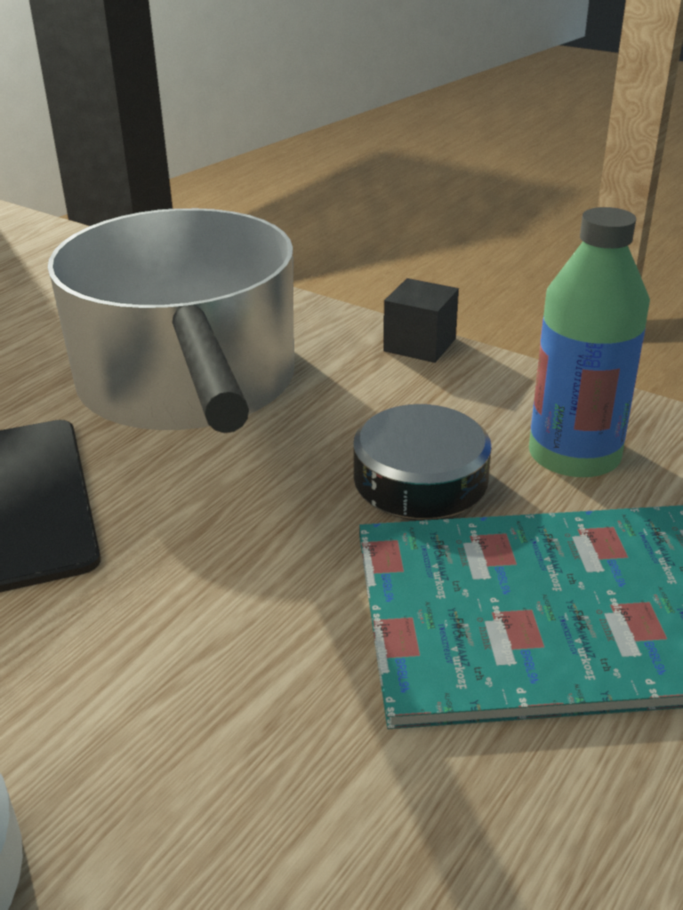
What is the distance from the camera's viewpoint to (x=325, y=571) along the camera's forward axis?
0.56 metres

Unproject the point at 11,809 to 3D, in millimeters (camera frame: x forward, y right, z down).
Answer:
(408, -136, 145)

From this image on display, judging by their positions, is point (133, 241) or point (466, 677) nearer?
point (466, 677)

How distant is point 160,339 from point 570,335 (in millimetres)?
259

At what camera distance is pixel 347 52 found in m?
3.91

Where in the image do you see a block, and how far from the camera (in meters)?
(420, 319), 0.743 meters

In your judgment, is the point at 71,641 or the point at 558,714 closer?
the point at 558,714

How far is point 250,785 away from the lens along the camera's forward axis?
1.467 feet

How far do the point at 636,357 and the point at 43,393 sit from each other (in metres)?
0.42

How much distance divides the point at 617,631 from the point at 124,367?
35.6 cm

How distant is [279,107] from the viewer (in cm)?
375.2

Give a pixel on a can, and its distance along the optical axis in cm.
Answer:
(421, 461), 59.1 cm

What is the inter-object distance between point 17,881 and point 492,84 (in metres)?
4.49

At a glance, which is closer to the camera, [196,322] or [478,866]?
[478,866]

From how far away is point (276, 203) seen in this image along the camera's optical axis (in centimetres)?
327.3

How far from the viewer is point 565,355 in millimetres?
593

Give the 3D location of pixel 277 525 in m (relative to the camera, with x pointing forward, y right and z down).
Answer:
(0.599, -0.039, 0.043)

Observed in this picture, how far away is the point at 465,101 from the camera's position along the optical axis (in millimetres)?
4219

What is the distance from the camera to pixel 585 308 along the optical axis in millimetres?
572
